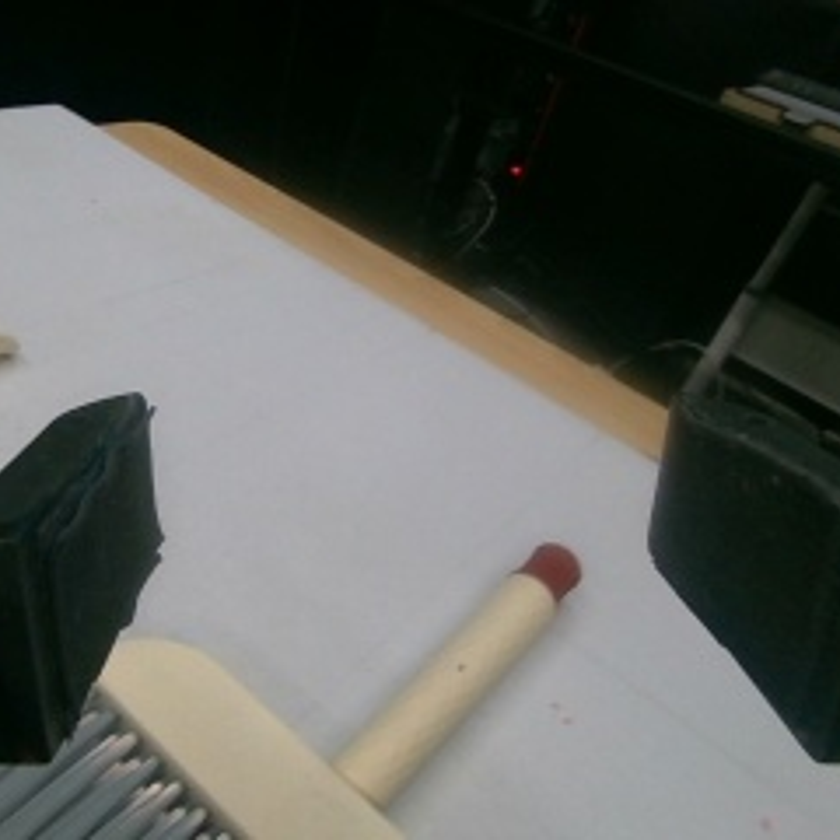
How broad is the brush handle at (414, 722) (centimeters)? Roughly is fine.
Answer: ~2 centimeters
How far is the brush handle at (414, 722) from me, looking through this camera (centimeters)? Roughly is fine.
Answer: ~23 centimeters
